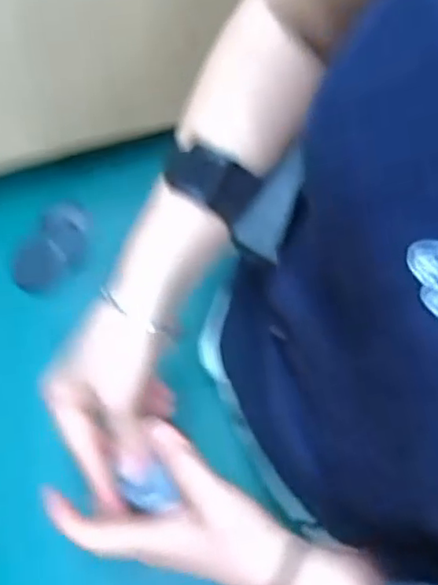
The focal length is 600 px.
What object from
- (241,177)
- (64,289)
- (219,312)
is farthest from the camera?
(64,289)

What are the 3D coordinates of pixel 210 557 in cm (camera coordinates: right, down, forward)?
(-0.6, 15.2, 35.6)

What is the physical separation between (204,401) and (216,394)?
16 millimetres

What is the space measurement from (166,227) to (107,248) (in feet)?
0.932

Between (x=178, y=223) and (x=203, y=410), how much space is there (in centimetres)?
22.0

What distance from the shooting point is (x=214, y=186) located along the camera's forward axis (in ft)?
1.175

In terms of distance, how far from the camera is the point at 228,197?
0.357 metres

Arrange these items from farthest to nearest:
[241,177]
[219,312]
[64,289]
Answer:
1. [64,289]
2. [219,312]
3. [241,177]

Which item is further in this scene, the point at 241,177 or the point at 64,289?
the point at 64,289

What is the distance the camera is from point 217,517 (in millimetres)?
357

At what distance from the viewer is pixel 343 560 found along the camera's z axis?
35.5cm

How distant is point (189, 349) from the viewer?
52.9cm

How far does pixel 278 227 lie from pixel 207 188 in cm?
4.9

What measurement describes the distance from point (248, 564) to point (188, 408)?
0.199 m

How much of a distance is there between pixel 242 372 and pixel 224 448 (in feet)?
0.212

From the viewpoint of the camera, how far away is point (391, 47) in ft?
0.757

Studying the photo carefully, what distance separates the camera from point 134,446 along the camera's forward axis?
0.372m

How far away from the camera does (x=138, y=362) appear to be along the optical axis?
0.360 metres

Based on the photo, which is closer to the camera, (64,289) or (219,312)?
(219,312)

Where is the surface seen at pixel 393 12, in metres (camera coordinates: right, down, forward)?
(0.068, -0.109, 0.232)

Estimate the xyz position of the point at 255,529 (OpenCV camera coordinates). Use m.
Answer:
(0.021, 0.136, 0.355)

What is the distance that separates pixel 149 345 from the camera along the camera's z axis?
359 mm

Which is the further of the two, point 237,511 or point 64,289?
point 64,289
